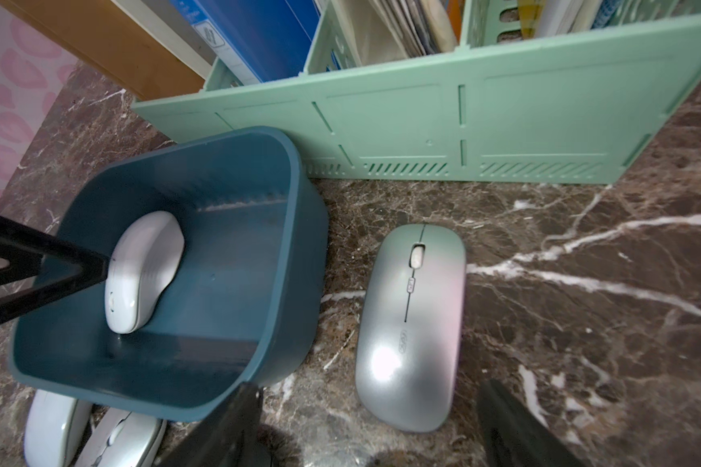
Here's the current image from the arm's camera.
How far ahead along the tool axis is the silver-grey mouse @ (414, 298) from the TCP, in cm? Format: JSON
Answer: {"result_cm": 6.1}
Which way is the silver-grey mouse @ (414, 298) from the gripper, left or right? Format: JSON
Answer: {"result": "right"}
